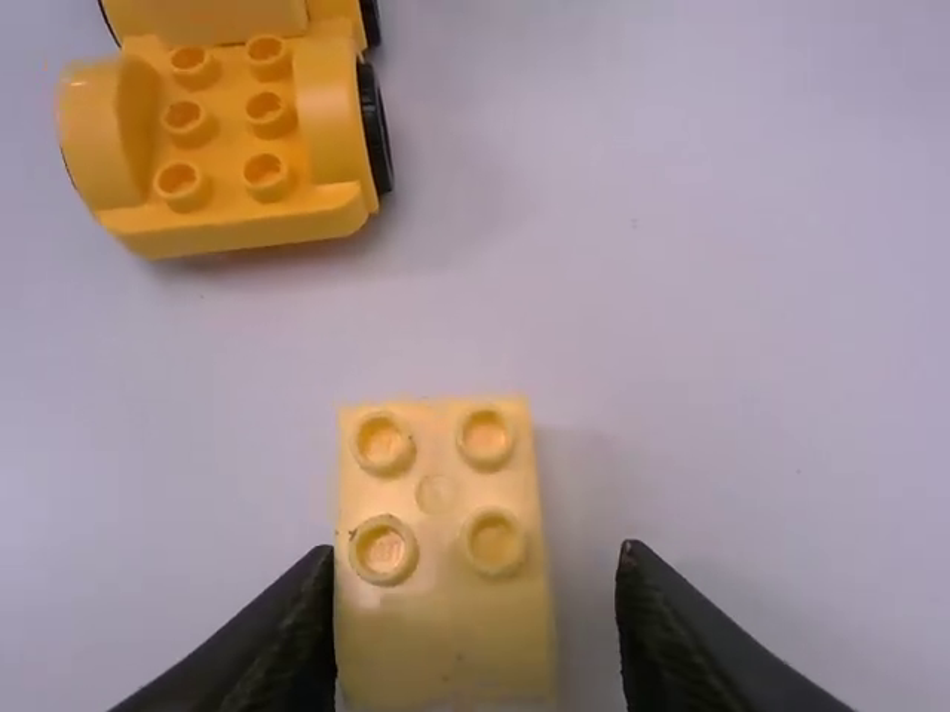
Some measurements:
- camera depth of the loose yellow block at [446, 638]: 3 inches.
